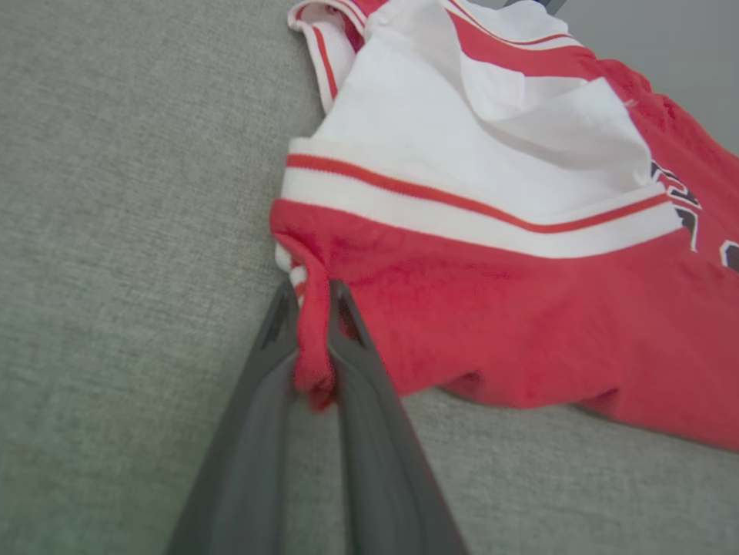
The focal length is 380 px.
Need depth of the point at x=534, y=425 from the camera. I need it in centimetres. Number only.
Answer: 11.8
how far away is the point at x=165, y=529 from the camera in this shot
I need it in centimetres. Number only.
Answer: 7.2
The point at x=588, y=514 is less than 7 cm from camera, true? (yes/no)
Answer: no
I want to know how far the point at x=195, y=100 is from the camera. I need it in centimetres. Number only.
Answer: 11.9
